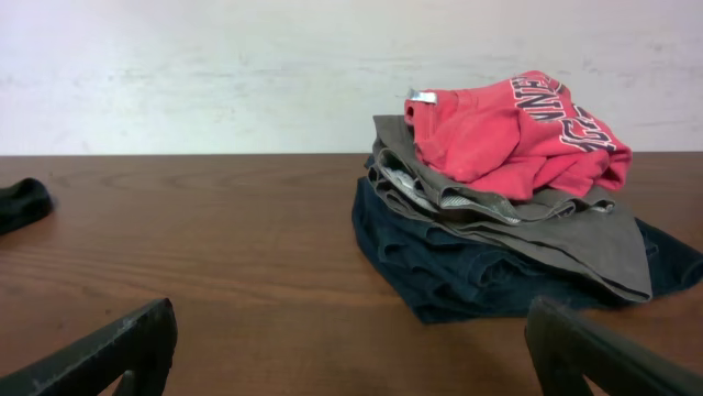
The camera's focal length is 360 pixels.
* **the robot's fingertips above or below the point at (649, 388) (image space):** above
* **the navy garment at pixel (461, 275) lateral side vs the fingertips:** right
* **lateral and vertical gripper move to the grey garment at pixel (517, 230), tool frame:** right 5 inches / down 3 inches
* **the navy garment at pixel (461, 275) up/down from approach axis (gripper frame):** down 4 inches
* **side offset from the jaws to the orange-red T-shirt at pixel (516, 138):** right 6 inches
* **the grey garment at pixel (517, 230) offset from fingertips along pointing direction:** 7 inches
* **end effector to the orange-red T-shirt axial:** 9 inches
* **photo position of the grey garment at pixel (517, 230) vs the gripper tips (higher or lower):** higher
